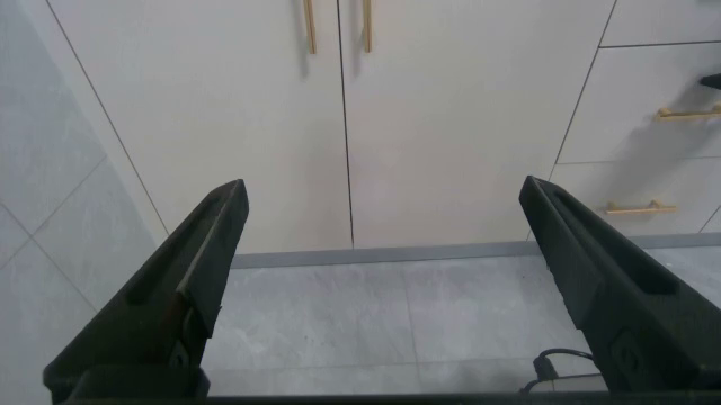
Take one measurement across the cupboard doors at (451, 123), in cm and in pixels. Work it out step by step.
Actual size ≈ 41.0 cm
Edges: (347, 123), (567, 123)
Apparent size = 567 − 347 = 220 px
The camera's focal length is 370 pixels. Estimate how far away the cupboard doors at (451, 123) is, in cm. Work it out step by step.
Depth = focal length × actual size / apparent size = 370 × 41.0 / 220 = 69.0 cm
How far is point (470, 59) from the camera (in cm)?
59.5
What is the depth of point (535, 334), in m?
0.83
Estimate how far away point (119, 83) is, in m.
0.59
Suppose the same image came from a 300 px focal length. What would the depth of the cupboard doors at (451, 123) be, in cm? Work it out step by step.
Depth = focal length × actual size / apparent size = 300 × 41.0 / 220 = 55.9 cm
